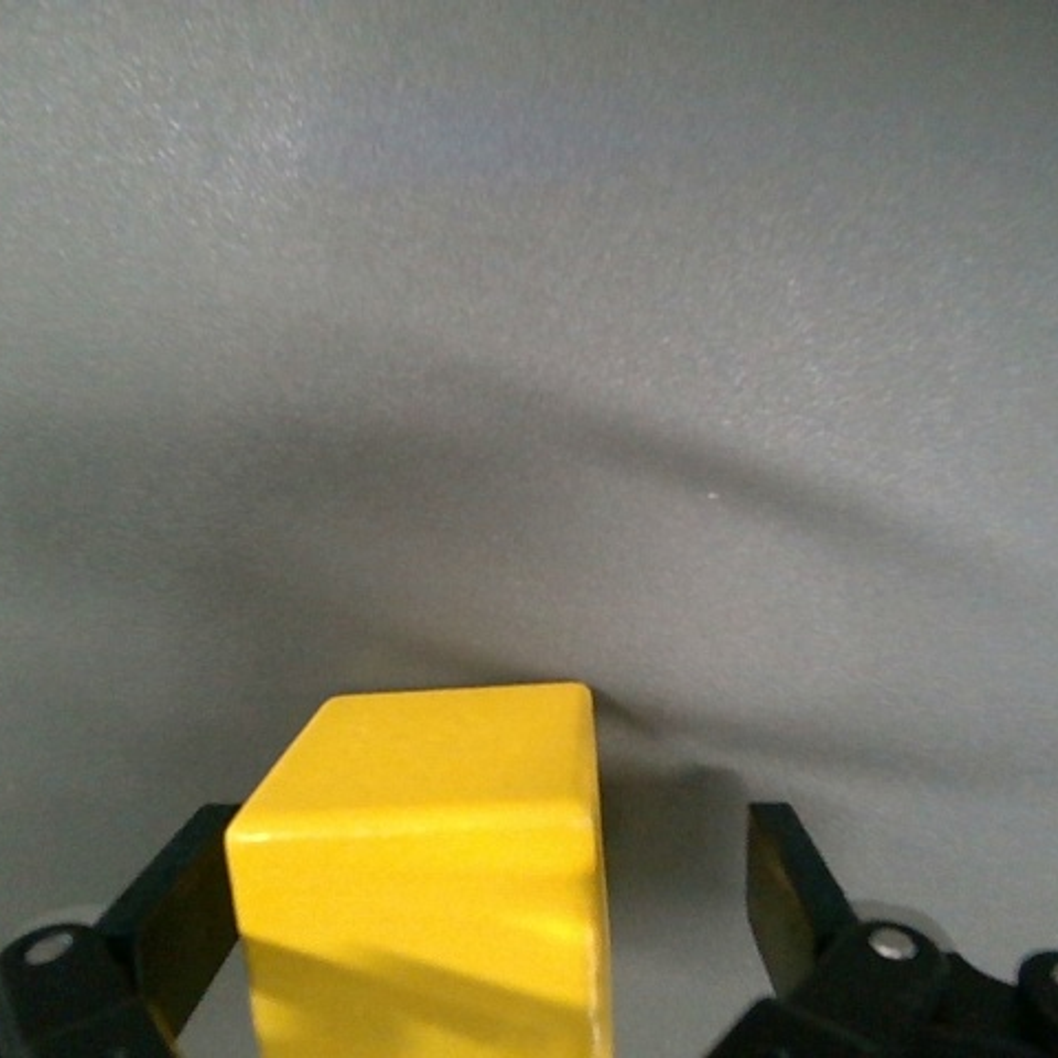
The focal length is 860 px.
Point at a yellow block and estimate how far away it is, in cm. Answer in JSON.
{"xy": [415, 860], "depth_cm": 11.1}
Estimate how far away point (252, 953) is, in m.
0.114
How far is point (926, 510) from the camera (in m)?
0.153
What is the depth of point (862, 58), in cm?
14.2
